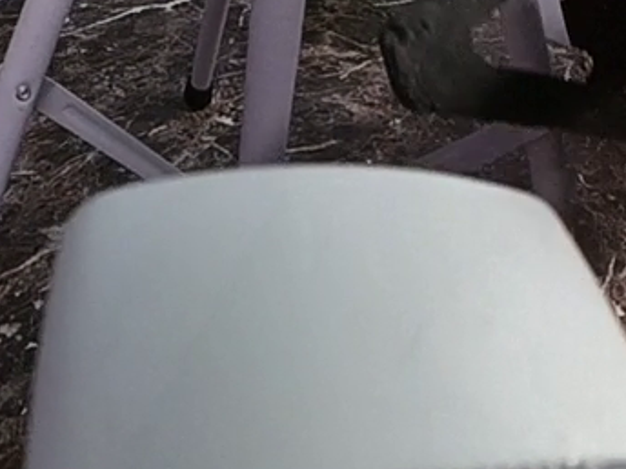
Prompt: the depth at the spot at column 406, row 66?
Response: 9.8 centimeters

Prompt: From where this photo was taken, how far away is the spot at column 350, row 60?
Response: 50.5 centimeters

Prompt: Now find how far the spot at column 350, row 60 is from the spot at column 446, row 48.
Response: 42.0 centimeters

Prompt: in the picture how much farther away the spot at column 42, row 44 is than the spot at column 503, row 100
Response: 5.1 centimeters

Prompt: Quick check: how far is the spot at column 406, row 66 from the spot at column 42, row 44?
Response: 11.1 centimeters

